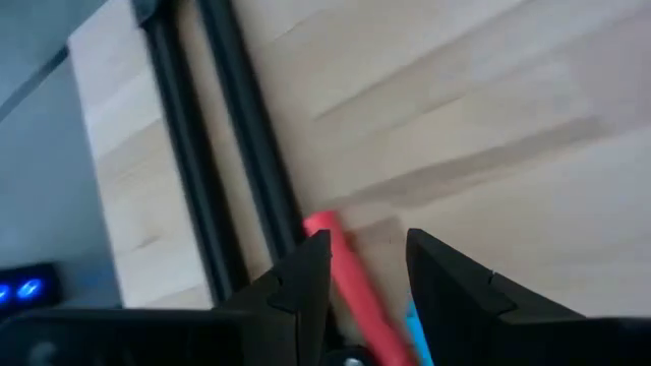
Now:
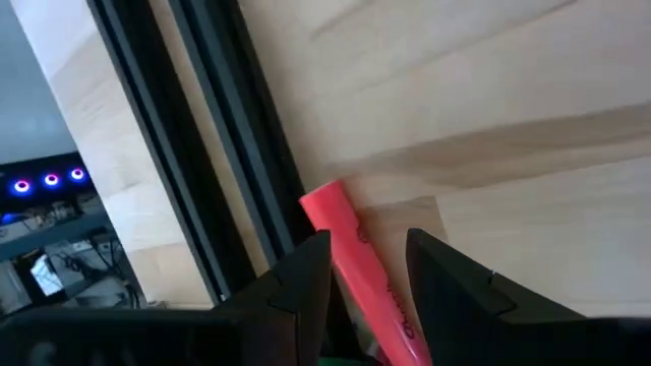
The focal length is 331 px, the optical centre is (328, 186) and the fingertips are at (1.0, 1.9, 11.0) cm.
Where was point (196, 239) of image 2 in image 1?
[216, 275]
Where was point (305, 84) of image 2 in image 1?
[308, 148]
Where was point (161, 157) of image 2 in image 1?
[196, 206]
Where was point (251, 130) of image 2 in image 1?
[271, 178]
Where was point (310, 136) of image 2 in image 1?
[311, 183]
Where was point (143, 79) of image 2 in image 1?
[193, 151]
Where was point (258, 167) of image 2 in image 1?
[277, 204]
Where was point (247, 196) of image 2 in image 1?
[267, 230]
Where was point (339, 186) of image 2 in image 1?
[332, 214]
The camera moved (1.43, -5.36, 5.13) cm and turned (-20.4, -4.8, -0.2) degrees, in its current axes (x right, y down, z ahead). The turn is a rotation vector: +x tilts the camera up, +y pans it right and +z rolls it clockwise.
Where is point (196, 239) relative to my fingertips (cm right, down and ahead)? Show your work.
In image 1: (216, 275)
Lens distortion: small
Corrected for the turn = (216, 275) rotated by (20.4, 4.8, 0.2) degrees = (249, 154)
Parallax in y = 154 - 239 = -85 px
Pixels from centre = 154 - 186 = -32 px
Depth = (focal length · move down - pixels from centre · move ahead) / parallax = (331 · (-5.36) - (-32) · 5.13) / (-85) = (-1774.16 - (-164.16)) / (-85) = -1610 / (-85) = 18.9 cm
Right of the camera = (x - centre x) · depth / focal length = (196 - 328) · 18.9 / 331 = -7.5 cm
Down from the camera = (y - centre y) · depth / focal length = (239 - 186) · 18.9 / 331 = 3.0 cm
From the fingertips = (right, down, depth) - fingertips = (-7.5, 3.0, 18.9) - (1.0, 1.9, 11.0) = (-8.5, 1.1, 7.9) cm
Between the fingers? no
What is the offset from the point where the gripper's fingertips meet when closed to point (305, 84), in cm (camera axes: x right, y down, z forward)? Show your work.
In image 1: (308, 148)
Lens distortion: small
Corrected for the turn = (308, 148) rotated by (20.4, 4.8, 0.2) degrees = (336, 18)
Parallax in y = 18 - 84 = -66 px
Pixels from centre = 18 - 186 = -168 px
Depth = (focal length · move down - pixels from centre · move ahead) / parallax = (331 · (-5.36) - (-168) · 5.13) / (-66) = (-1774.16 - (-861.84)) / (-66) = -912.32 / (-66) = 13.8 cm
Right of the camera = (x - centre x) · depth / focal length = (305 - 328) · 13.8 / 331 = -1.0 cm
Down from the camera = (y - centre y) · depth / focal length = (84 - 186) · 13.8 / 331 = -4.3 cm
From the fingertips = (right, down, depth) - fingertips = (-1.0, -4.3, 13.8) - (1.0, 1.9, 11.0) = (-2.0, -6.2, 2.8) cm
Between the fingers? no
